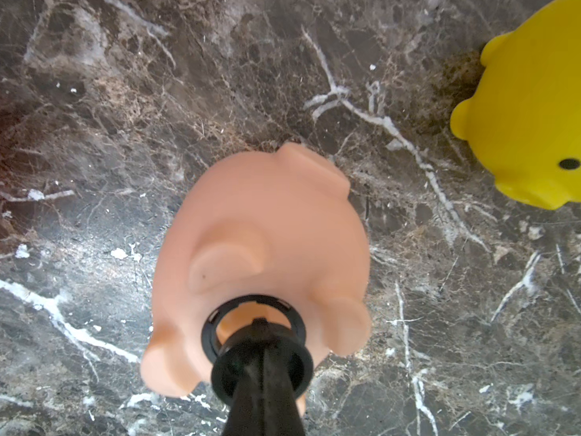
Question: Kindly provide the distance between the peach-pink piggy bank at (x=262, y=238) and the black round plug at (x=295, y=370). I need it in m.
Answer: 0.045 meters.

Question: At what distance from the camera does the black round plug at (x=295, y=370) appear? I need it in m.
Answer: 0.096 meters.

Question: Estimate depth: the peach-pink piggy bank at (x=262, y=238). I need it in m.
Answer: 0.095 meters.

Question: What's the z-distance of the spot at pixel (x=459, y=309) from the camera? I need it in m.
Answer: 0.257 meters.

